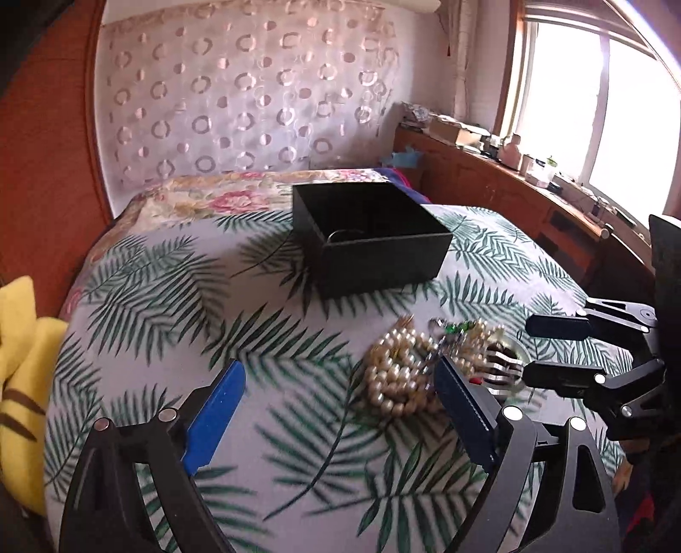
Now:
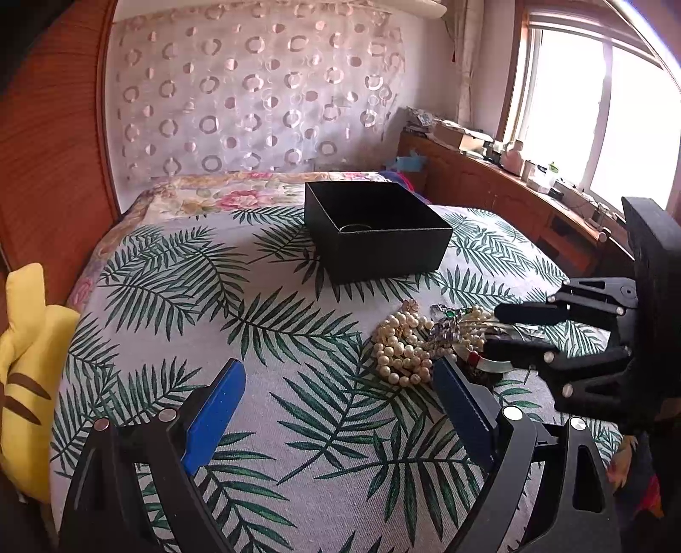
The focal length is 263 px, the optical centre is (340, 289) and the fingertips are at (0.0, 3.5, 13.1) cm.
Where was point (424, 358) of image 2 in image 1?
[421, 383]
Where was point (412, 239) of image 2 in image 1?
[407, 246]
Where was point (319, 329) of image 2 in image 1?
[305, 351]
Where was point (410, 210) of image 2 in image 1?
[404, 213]
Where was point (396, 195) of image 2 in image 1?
[388, 198]
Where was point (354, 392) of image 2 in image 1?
[344, 423]
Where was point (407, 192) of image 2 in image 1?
[401, 193]
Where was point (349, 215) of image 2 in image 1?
[340, 220]
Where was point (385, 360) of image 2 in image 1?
[378, 386]
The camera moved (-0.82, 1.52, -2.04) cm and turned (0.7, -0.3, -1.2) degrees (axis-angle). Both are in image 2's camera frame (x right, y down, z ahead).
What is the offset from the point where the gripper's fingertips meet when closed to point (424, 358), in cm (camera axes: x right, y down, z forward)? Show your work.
In image 1: (421, 383)
Lens distortion: too large to triangulate
Estimated depth ≈ 17.8 cm
Right of the camera ≈ 6.1 cm
Down from the camera ≈ 5.0 cm
From the fingertips = (right, down, depth) - fingertips = (6.1, 5.0, 17.8) - (0.0, 3.5, 13.1) = (6.1, 1.5, 4.7) cm
Between the fingers? no
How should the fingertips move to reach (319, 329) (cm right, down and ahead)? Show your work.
In image 1: (305, 351)
Lens distortion: small
Corrected for the turn = (305, 351) rotated by (-0.7, 0.3, 1.2) degrees = (305, 354)
Shift in y = 354 - 329 = 25 px
Pixels from centre = 354 - 289 = 65 px
Depth = (focal length × move down - pixels from centre × move ahead) / shift = (263 × 1.52 - 65 × (-2.04)) / 25 = (399.76 - (-132.6)) / 25 = 532.36 / 25 = 21.3 cm
Right of the camera = (x - centre x) × depth / focal length = (319 - 340) × 21.3 / 263 = -1.7 cm
Down from the camera = (y - centre y) × depth / focal length = (329 - 289) × 21.3 / 263 = 3.2 cm
From the fingertips = (right, down, depth) - fingertips = (-1.7, 3.2, 21.3) - (0.0, 3.5, 13.1) = (-1.7, -0.3, 8.2) cm
Between the fingers? no
